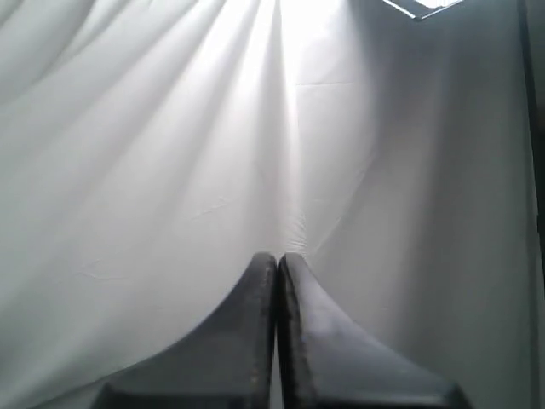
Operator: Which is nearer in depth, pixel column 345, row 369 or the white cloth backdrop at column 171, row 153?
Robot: pixel column 345, row 369
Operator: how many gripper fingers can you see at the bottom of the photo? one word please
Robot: two
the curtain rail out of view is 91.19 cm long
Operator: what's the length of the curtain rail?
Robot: 91.19 cm
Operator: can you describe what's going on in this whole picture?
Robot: a big pale sheet hangs across almost the whole view, with soft folds and creases running down it. two dark gripper fingers point up from the bottom edge with their tips close together. nothing is being clearly held, and there's a bright patch near the top right.
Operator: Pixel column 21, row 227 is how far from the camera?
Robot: 34.8 in
